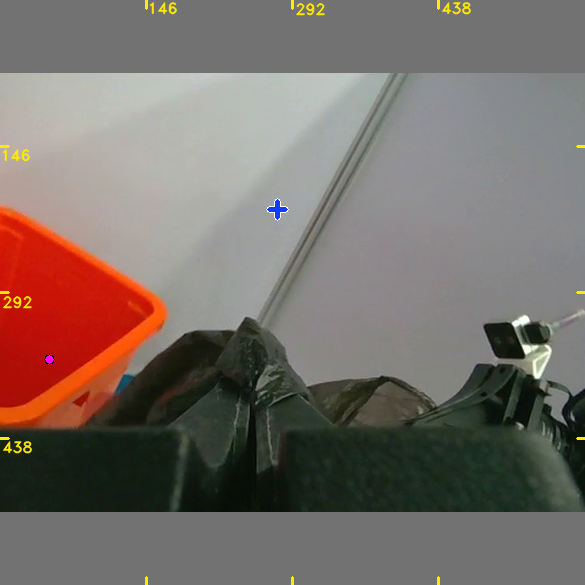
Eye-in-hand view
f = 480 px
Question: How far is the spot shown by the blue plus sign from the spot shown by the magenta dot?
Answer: 55.4 cm

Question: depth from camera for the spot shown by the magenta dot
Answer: 66.9 cm

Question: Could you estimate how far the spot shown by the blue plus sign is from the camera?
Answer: 102.8 cm

